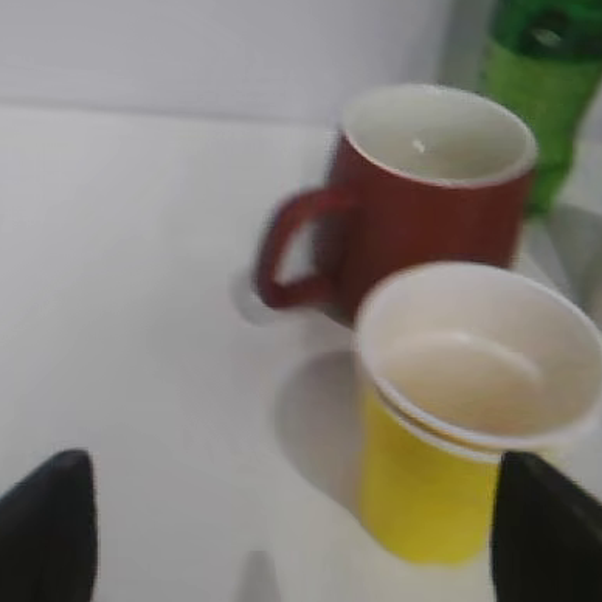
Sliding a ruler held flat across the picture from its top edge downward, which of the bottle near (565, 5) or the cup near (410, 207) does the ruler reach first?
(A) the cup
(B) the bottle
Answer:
B
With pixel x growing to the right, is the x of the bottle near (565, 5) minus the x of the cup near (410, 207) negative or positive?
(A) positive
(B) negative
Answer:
A
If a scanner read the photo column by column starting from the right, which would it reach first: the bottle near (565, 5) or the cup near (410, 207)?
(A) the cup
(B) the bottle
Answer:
B
